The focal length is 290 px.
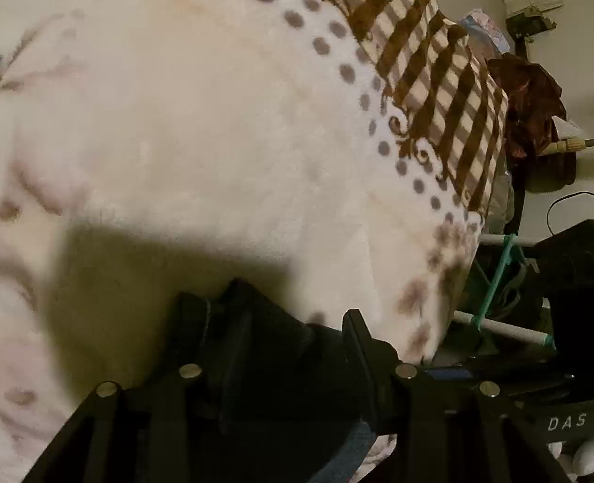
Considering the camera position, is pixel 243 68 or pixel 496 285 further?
pixel 496 285

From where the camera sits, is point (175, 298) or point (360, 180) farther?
point (360, 180)

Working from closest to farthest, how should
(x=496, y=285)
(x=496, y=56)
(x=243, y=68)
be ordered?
(x=243, y=68) < (x=496, y=285) < (x=496, y=56)

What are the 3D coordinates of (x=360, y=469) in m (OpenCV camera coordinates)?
(0.051, 0.181, 0.169)

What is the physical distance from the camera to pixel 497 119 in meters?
0.22

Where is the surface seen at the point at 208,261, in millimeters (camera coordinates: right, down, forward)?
(-34, 8, 105)

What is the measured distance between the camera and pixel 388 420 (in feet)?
0.22

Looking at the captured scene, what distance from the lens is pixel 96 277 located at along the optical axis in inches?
3.22

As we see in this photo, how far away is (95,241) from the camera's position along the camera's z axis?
8.0 centimetres

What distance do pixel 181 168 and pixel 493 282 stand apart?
61.4 cm

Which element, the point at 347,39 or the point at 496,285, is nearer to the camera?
the point at 347,39

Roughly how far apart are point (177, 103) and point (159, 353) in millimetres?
96

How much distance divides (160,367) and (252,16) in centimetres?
15.3

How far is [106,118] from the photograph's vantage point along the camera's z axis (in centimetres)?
7.6

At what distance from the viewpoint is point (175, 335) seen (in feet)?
0.32

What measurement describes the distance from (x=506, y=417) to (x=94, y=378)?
0.14 meters

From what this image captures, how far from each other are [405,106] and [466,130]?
0.246 ft

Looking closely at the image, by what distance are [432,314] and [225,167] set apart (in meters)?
0.17

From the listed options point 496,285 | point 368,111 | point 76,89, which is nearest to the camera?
point 76,89

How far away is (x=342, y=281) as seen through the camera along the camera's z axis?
0.14 meters

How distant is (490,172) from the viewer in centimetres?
21.3

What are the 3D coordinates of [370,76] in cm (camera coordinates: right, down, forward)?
(4.0, -8.9, 13.2)

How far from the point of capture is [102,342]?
0.276 ft
